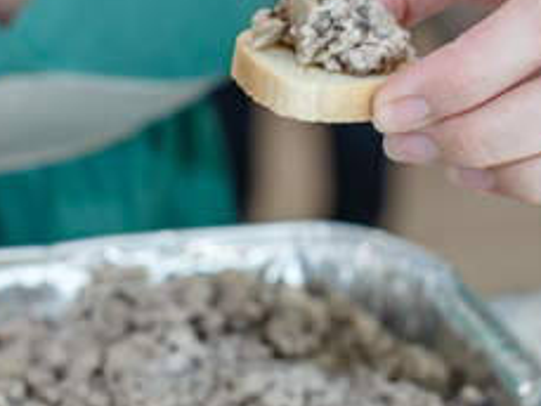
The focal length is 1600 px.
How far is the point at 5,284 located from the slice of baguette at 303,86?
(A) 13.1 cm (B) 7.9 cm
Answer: A
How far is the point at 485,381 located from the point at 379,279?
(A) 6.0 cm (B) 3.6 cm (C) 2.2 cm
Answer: A
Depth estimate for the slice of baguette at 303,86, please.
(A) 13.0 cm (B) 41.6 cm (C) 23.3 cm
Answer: B
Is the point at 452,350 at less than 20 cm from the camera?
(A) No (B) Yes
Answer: A
